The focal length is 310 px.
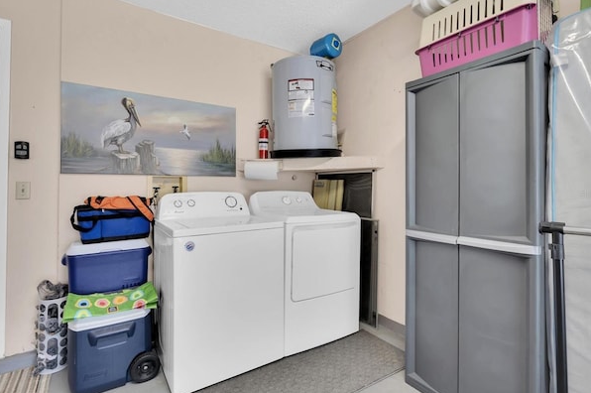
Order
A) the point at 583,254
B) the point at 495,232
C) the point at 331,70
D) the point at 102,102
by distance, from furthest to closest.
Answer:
the point at 331,70
the point at 102,102
the point at 495,232
the point at 583,254

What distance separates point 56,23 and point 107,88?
1.59 ft

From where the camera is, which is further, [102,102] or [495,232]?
[102,102]

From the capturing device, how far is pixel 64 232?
2129 mm

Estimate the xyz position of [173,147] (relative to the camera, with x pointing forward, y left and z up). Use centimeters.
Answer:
(248, 98, 39)

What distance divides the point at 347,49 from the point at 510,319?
2.53m

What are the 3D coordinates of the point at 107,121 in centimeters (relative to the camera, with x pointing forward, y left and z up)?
(224, 136, 54)

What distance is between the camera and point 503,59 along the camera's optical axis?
55.9 inches

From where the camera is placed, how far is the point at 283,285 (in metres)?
2.09

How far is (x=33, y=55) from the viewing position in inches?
79.6

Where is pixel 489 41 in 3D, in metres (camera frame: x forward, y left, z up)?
(1.52, -0.96, 0.77)

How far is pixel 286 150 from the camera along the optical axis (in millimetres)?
2584

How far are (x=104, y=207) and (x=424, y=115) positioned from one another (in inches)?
83.6

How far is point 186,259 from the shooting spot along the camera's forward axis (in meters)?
1.73

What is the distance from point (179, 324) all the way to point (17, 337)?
3.97 ft

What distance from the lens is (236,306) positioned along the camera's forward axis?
1.90m

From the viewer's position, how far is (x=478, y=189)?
1523 mm

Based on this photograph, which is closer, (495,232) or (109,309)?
(495,232)

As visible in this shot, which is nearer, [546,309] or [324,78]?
[546,309]

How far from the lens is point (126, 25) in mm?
2295

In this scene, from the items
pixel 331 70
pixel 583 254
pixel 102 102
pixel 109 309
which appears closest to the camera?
pixel 583 254

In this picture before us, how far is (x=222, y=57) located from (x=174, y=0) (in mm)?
553

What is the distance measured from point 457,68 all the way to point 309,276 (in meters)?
1.57
